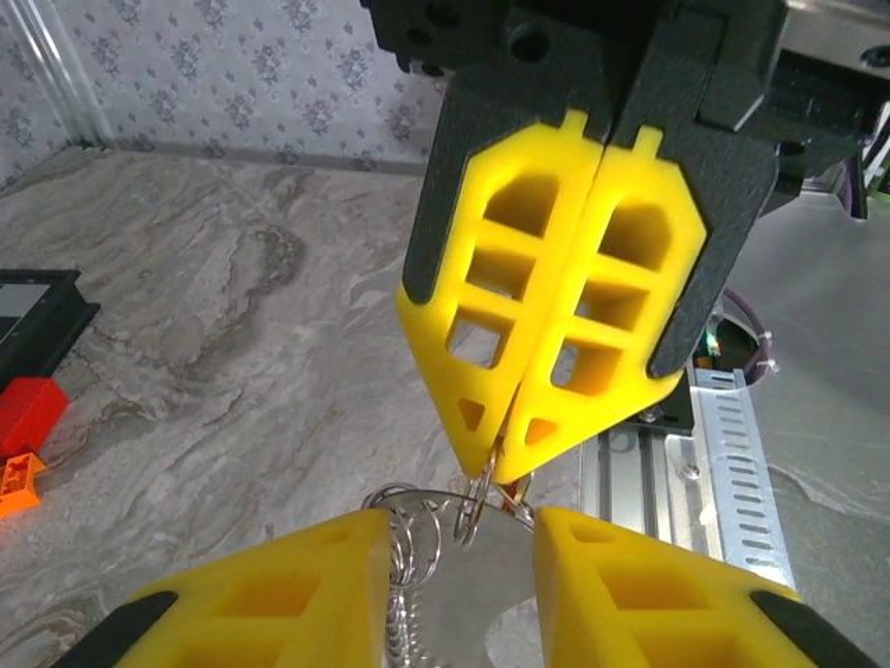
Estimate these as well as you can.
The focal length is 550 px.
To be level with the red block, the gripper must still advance 26.2 cm.
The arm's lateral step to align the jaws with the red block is 31.1 cm to the left.
